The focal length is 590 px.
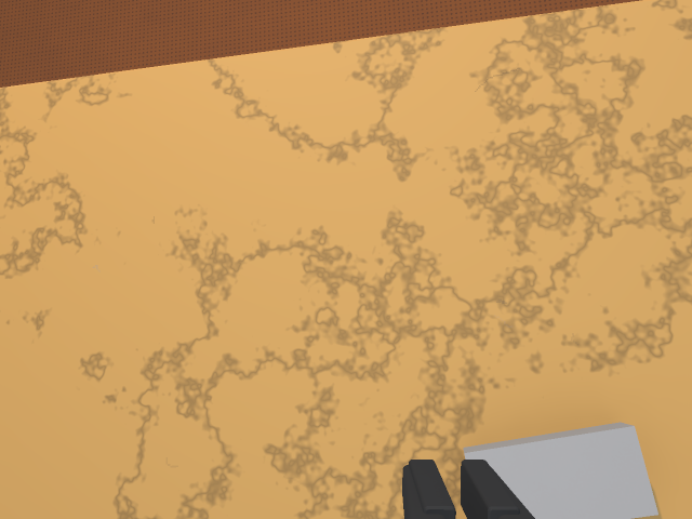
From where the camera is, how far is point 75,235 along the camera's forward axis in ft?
0.846

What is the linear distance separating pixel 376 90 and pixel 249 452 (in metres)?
0.154

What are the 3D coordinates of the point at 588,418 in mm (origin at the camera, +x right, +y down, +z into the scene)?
(86, 56, 209)

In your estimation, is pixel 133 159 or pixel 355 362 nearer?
pixel 355 362

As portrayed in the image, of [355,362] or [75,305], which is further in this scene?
[75,305]

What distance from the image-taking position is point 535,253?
0.223m

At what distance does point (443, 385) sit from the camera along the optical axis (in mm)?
219

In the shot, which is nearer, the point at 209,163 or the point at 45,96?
the point at 209,163

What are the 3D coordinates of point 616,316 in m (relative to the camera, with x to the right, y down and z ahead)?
(0.098, 0.020, 0.214)

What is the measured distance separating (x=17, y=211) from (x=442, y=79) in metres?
0.195

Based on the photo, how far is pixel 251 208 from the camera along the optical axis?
24.6 cm

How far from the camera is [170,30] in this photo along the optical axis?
3.780ft

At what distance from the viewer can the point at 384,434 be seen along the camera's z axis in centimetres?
22.0

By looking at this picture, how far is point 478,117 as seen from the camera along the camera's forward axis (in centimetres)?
23.7

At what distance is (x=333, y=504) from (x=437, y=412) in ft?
0.167

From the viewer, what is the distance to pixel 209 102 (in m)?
0.259

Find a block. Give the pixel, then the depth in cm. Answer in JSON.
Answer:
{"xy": [574, 473], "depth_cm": 19.1}

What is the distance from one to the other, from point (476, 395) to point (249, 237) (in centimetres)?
10.9
